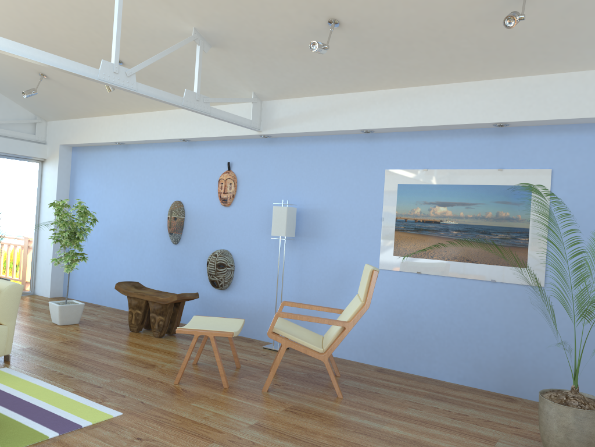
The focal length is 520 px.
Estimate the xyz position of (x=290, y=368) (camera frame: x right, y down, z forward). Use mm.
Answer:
(-65, 1287, 4593)

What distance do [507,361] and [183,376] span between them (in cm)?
264

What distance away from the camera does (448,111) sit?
436 centimetres

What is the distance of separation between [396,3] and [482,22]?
2.04ft

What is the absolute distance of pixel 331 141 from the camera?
17.0 feet

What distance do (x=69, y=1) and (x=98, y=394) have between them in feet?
11.3

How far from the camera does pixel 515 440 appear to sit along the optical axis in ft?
10.7

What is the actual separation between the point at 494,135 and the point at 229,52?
248 cm

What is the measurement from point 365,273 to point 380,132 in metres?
1.42

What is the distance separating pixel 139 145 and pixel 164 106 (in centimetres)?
87

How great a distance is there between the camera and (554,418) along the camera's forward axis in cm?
292

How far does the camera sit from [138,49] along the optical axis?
5.12 metres

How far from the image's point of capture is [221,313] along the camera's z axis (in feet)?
19.4

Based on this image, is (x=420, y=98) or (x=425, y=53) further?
(x=420, y=98)

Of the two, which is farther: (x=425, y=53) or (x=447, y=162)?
(x=447, y=162)

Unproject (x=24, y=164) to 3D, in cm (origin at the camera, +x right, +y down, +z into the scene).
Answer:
(-393, -85, 741)

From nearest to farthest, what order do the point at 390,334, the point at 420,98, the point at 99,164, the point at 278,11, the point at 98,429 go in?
the point at 98,429 → the point at 278,11 → the point at 420,98 → the point at 390,334 → the point at 99,164

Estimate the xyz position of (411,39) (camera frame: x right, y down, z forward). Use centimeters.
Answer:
(88, -142, 398)

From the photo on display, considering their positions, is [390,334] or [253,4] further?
[390,334]

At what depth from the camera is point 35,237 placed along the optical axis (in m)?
7.59

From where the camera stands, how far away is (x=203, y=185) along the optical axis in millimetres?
6121

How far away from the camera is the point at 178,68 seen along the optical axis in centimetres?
527

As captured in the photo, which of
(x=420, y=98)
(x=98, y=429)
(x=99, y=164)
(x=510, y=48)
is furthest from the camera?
(x=99, y=164)
